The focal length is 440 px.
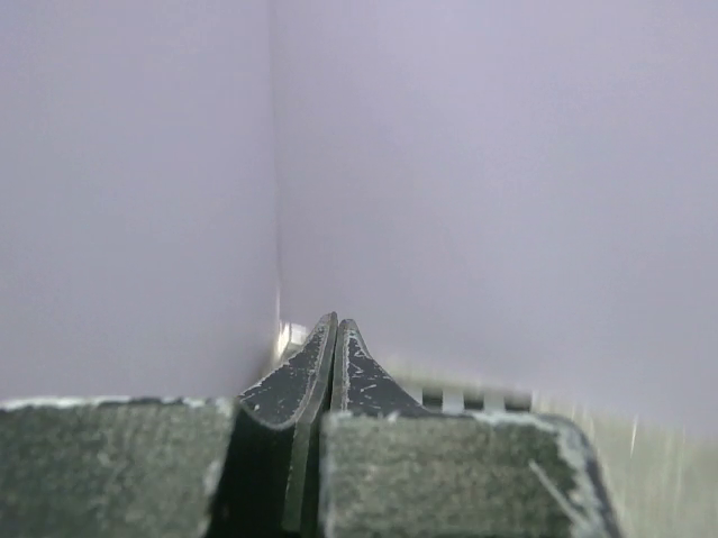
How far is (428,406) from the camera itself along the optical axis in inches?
30.18

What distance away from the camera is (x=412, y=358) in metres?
0.812

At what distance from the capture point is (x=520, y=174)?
0.562 metres

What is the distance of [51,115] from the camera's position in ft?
0.848

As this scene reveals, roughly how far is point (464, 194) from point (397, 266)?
0.162 meters

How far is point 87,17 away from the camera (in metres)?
0.271

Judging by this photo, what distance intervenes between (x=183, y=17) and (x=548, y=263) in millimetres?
534

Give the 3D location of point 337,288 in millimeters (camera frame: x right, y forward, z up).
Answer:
(-36, 754, -33)

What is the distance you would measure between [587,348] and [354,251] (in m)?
0.406

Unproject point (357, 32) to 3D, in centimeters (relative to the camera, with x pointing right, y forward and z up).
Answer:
(-0.1, 51.0, 27.6)

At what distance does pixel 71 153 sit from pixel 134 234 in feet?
0.297

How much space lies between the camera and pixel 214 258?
0.508m

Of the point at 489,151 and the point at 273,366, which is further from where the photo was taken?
the point at 273,366

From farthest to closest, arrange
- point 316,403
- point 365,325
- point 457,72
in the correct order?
point 365,325 → point 457,72 → point 316,403

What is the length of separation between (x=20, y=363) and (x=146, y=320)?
127 mm

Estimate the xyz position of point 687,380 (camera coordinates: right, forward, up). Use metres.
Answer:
(0.521, 0.691, -0.177)

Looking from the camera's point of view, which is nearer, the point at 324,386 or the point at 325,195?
the point at 324,386

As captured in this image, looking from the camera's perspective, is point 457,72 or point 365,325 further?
point 365,325

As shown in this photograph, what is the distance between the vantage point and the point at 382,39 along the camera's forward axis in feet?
1.668

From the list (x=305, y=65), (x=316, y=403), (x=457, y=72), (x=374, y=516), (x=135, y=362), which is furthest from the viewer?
(x=305, y=65)

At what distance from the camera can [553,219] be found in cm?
58.7

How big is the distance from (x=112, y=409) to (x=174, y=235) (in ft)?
1.355

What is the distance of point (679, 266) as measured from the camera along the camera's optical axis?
1.912 ft
